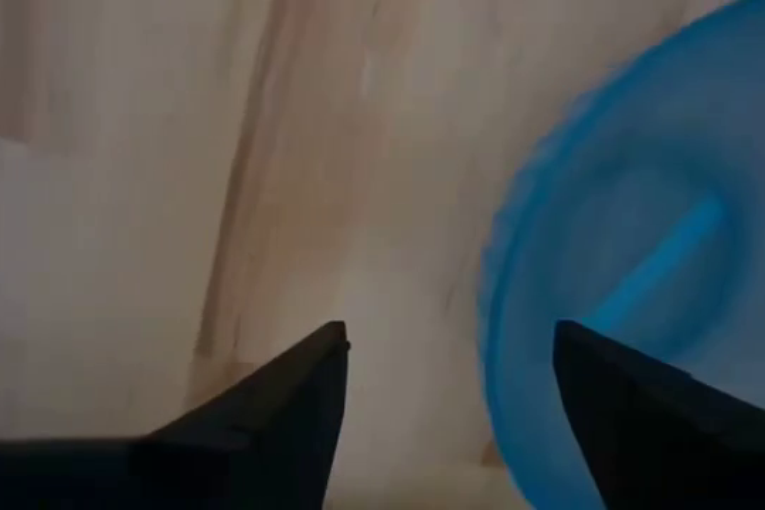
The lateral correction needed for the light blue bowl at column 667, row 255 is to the right.
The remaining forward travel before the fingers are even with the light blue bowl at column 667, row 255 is 8cm.
